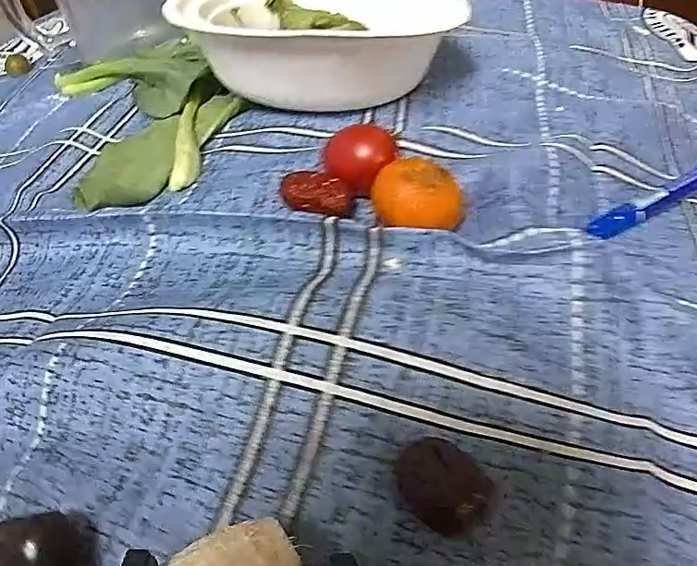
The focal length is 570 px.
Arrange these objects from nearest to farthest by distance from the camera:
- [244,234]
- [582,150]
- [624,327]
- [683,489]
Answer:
[683,489]
[624,327]
[244,234]
[582,150]

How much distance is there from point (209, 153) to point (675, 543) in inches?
9.49

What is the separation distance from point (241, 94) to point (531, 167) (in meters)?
0.143

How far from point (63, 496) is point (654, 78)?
38.0cm

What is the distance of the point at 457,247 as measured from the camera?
19.6 cm

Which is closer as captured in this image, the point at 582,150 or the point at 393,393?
the point at 393,393

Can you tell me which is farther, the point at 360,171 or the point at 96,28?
the point at 96,28

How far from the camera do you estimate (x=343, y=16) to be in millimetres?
296

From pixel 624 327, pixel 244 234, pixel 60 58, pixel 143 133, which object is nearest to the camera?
pixel 624 327

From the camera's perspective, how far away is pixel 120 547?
12.7 cm

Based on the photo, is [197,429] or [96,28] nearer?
[197,429]

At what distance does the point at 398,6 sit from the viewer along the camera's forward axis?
0.297 m

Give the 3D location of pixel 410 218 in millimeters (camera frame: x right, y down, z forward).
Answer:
(22, -23, 196)

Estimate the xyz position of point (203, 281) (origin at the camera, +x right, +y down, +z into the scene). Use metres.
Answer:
(-0.051, -0.001, 0.197)

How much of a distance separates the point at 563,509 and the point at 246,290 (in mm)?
120

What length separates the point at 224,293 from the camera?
0.188 m

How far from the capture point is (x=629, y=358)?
164 millimetres

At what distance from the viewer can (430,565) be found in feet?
0.406

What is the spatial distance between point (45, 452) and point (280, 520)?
0.256ft

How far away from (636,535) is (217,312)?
0.139m

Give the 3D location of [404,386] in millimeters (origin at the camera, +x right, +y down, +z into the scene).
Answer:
(16, 29, 158)

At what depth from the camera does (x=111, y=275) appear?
205mm

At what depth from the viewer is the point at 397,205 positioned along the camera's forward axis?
197 millimetres
